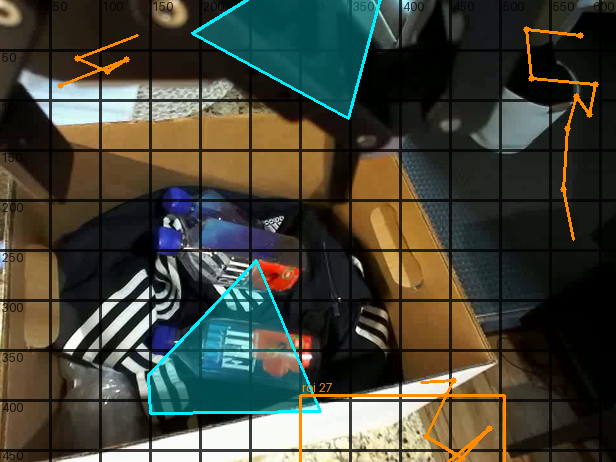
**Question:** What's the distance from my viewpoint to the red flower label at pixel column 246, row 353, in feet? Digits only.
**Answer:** 1.6

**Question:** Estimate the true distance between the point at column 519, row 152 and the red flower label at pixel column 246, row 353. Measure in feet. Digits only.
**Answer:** 7.2

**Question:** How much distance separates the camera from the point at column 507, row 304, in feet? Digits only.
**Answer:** 5.9

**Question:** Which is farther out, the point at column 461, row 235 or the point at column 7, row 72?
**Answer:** point at column 461, row 235

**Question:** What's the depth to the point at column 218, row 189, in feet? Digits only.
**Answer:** 2.0

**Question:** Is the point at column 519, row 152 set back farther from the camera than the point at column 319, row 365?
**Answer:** Yes.

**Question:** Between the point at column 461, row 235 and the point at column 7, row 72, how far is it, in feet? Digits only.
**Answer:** 6.5

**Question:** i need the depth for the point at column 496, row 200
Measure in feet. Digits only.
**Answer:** 6.9

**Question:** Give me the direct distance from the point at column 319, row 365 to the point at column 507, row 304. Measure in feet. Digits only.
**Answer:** 4.9

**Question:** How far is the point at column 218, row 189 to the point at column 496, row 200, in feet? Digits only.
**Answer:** 5.8

